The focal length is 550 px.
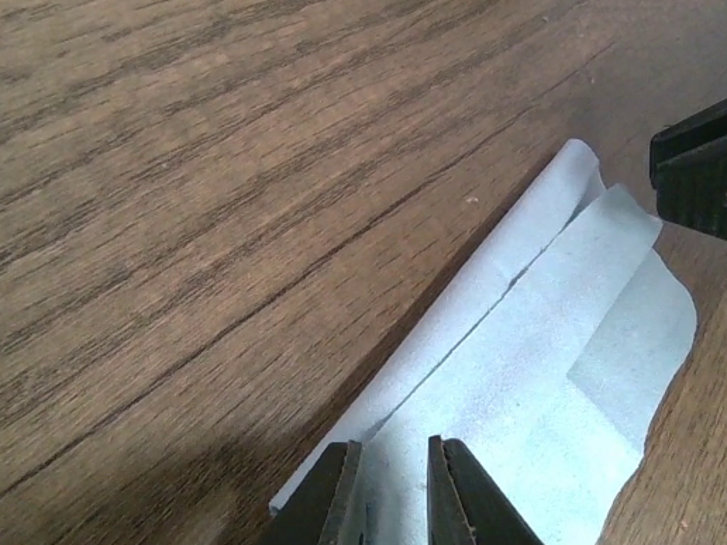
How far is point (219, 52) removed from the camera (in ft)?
0.436

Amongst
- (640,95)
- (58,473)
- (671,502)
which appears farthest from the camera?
(640,95)

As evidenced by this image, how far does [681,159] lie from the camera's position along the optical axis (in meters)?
0.133

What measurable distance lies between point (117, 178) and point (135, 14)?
0.139 ft

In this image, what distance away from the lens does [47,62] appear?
0.115 meters

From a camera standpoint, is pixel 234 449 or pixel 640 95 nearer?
pixel 234 449

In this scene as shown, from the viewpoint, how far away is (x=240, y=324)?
11.2 cm

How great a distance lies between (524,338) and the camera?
0.454ft

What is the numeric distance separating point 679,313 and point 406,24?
121mm

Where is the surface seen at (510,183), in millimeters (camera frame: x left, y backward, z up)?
(-43, -157, 26)

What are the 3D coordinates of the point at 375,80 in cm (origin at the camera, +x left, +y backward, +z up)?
(-0.3, -15.0, 5.2)

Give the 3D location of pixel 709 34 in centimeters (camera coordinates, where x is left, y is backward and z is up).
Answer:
(-15.9, -24.2, 10.9)

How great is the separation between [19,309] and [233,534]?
5.4cm

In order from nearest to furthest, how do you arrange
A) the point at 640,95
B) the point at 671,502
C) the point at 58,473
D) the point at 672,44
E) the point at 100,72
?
the point at 58,473, the point at 100,72, the point at 671,502, the point at 640,95, the point at 672,44

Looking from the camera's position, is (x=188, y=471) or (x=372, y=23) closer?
(x=188, y=471)

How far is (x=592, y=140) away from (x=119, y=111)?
0.142 metres

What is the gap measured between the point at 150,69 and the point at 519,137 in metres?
0.103

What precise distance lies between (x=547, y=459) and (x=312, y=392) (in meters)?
0.060

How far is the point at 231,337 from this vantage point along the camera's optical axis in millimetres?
111

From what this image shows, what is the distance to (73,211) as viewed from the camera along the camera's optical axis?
0.107 meters

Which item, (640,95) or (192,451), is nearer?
(192,451)

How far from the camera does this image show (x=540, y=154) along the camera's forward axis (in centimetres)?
16.7

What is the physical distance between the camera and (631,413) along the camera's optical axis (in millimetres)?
144
